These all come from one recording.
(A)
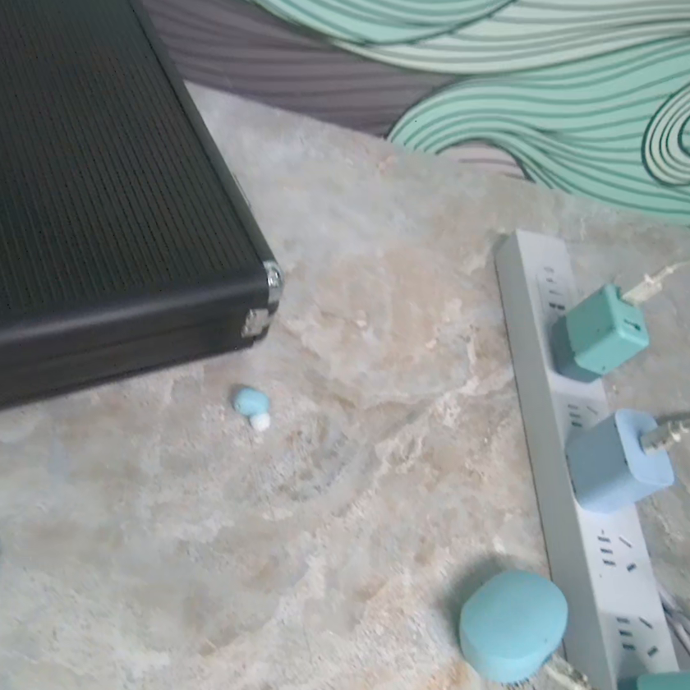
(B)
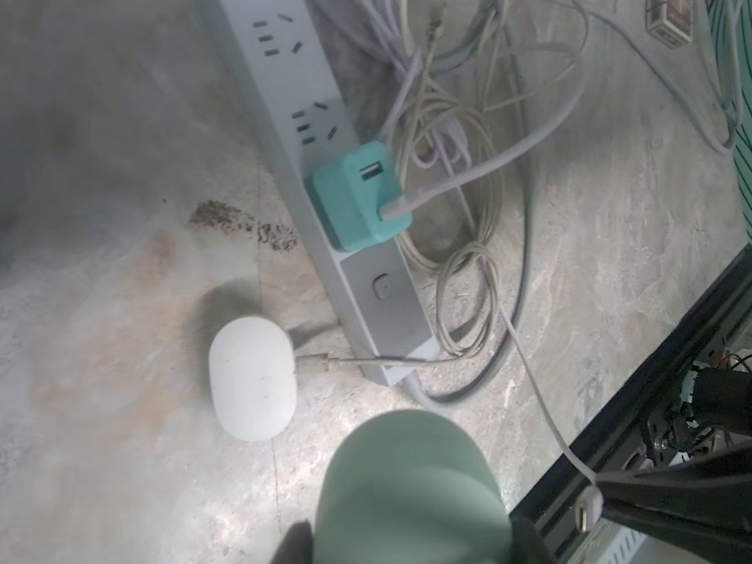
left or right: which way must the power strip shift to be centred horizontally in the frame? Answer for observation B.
Right.
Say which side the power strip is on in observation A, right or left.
Right.
